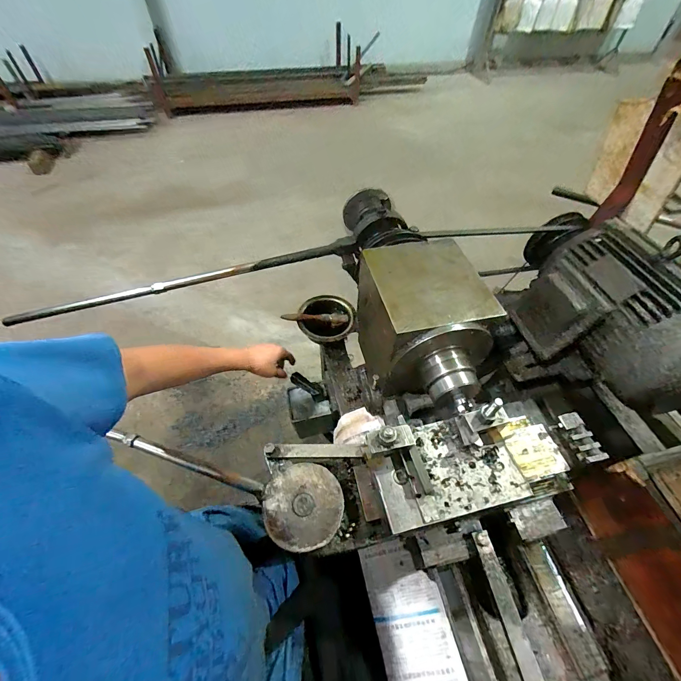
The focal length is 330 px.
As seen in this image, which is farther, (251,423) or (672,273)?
(251,423)

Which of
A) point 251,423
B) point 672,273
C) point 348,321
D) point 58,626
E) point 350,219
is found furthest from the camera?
point 251,423

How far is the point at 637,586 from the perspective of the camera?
452mm

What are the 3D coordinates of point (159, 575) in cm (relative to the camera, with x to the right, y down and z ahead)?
(-13.3, 17.3, 24.0)

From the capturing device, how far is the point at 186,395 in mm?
1458

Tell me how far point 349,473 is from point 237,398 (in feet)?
3.746

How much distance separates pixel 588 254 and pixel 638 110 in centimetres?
35.4

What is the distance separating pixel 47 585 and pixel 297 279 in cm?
156.5

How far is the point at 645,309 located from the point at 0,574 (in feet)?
2.363

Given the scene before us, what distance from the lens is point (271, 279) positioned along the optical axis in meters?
1.685

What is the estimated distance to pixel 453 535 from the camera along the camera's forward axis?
41.2 centimetres

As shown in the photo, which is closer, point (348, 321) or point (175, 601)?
point (175, 601)

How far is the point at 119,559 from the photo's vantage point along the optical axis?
21.7 centimetres

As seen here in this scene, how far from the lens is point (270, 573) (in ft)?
1.643

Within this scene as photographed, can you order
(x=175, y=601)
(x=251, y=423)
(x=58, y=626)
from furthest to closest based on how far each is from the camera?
(x=251, y=423) → (x=175, y=601) → (x=58, y=626)

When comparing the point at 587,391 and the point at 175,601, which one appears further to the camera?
the point at 587,391

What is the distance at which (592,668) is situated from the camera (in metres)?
0.355

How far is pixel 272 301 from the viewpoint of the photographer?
1.733 metres

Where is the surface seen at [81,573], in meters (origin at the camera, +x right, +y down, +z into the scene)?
(-0.151, 0.136, 0.191)

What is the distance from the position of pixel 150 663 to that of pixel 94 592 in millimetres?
62

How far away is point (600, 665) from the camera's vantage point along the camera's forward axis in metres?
0.353

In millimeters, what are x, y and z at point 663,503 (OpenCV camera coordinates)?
(407, 205, 411)

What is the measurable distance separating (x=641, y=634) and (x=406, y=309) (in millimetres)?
569
